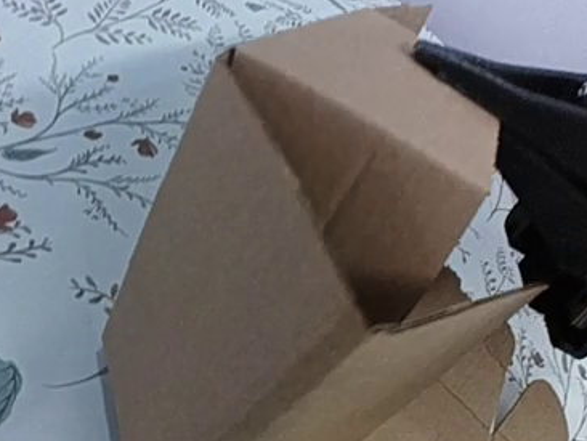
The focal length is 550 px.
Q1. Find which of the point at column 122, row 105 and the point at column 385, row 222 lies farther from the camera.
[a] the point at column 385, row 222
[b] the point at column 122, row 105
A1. b

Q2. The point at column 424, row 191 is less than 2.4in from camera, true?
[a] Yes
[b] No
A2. b

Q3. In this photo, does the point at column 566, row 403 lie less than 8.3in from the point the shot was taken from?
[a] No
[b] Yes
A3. a

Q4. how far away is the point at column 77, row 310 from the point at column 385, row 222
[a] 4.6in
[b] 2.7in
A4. a

